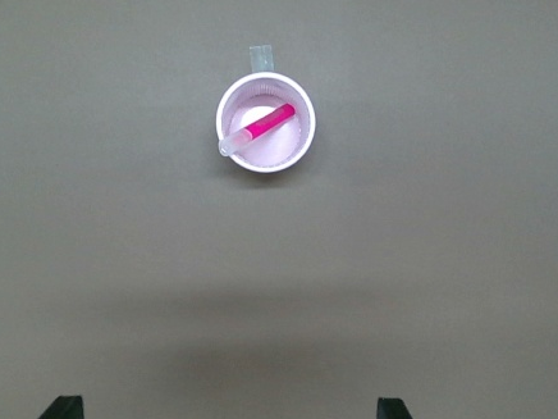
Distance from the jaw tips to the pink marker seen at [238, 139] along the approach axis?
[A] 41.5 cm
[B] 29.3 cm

B

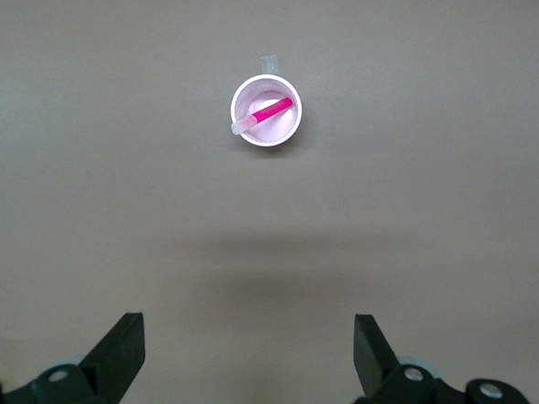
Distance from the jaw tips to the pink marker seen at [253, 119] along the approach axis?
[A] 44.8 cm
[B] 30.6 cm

B

